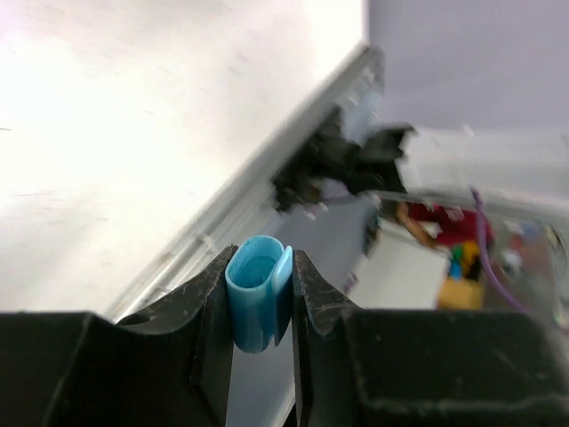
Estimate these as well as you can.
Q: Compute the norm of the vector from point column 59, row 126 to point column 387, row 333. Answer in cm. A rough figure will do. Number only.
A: 25
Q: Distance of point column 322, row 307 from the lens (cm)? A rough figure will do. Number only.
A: 8
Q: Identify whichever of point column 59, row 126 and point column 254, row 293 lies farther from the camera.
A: point column 59, row 126
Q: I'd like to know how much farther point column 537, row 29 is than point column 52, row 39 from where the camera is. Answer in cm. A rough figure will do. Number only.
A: 32
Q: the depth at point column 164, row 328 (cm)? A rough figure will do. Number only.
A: 7
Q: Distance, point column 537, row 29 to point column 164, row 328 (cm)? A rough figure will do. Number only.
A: 68
